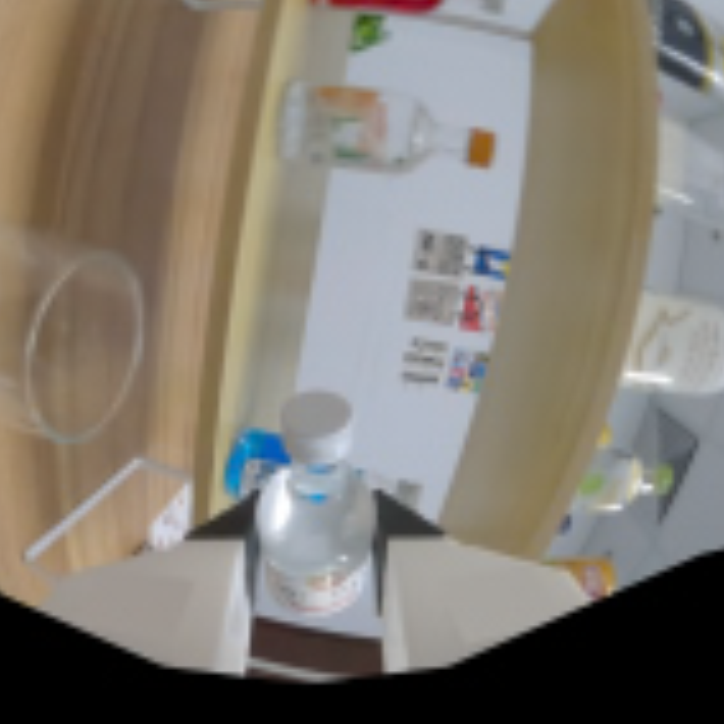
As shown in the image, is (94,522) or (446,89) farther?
(446,89)

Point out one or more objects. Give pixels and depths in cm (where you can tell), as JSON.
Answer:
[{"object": "glass", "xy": [2, 323]}, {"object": "table", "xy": [17, 17], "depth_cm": 12.7}]

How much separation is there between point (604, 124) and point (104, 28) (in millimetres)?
324

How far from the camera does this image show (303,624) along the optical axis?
2703mm

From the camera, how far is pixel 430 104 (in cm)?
174.8

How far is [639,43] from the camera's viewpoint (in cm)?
12.9

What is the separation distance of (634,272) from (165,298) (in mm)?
418

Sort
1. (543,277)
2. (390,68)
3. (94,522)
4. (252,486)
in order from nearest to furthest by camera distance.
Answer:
1. (252,486)
2. (543,277)
3. (94,522)
4. (390,68)

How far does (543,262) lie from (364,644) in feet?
10.323

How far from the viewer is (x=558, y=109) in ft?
0.794

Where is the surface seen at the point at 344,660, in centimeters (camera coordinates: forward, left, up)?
(246.6, 3.9, -202.1)

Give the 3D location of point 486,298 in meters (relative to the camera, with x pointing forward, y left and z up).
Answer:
(1.989, -0.580, 0.276)

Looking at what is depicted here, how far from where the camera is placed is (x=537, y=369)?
0.836 feet

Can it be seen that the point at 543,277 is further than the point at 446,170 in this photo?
No

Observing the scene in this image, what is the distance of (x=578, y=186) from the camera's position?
21.4 centimetres

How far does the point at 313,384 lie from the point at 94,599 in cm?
209.1

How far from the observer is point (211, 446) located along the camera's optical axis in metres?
0.192

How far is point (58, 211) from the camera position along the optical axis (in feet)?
0.761
